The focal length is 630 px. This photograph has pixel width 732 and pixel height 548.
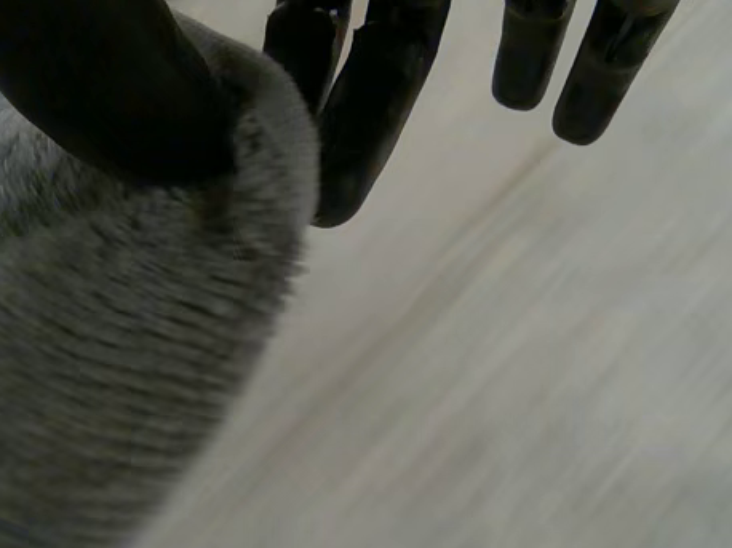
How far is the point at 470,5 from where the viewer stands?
76.9 cm

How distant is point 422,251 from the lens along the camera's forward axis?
25.13 inches

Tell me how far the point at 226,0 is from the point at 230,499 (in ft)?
2.038

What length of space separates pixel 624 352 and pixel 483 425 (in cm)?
14.0

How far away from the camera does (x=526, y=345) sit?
58.1 centimetres

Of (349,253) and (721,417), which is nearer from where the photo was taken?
(721,417)

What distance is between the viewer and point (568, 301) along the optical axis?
59.3cm

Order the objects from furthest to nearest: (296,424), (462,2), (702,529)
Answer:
(462,2) → (296,424) → (702,529)

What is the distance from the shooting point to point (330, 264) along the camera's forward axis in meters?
0.649

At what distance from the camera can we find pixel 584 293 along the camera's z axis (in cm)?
59.4

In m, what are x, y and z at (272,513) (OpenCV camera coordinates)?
(-0.083, 0.213, 0.551)

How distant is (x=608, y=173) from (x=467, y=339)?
224 mm

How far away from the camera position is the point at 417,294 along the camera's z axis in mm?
620

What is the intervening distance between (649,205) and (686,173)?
2.02 inches

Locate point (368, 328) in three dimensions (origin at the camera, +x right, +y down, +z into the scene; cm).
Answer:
(0.2, 5.3, 61.3)

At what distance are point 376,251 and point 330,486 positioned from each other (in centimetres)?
23.4

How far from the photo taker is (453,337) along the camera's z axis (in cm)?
59.5

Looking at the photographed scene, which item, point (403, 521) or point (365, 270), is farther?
point (365, 270)

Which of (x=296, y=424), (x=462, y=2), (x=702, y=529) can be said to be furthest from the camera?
(x=462, y=2)

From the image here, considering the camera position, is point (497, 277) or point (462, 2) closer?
point (497, 277)

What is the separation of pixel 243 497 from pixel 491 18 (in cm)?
59.8

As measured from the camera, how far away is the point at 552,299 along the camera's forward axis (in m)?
0.596

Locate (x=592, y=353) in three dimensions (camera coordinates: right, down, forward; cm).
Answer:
(20.0, 7.1, 56.9)
